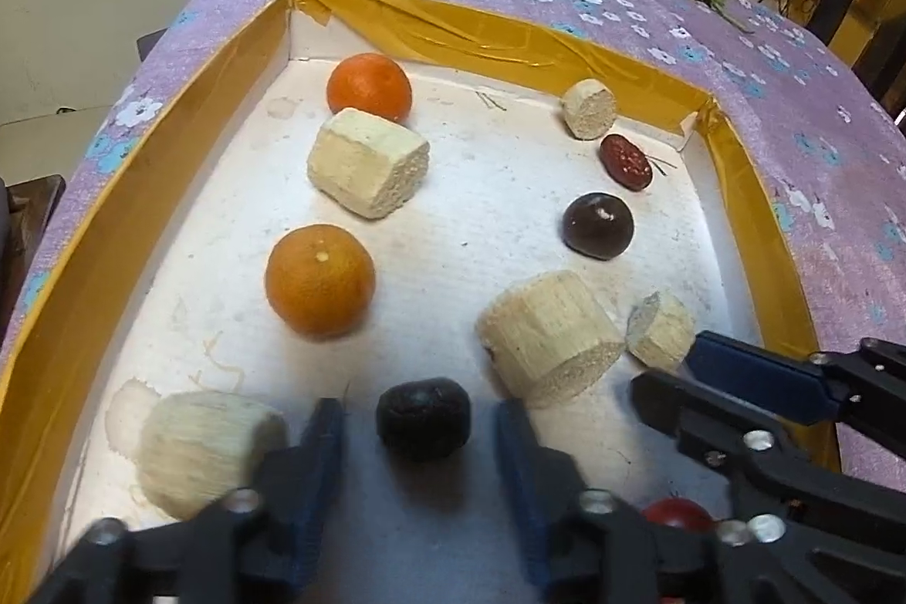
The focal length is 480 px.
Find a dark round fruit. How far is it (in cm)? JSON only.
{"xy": [426, 416], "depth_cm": 11.4}
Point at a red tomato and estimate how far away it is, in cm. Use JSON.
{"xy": [679, 513], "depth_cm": 10.3}
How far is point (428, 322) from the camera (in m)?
0.15
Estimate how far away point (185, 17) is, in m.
0.25
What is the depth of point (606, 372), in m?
0.15
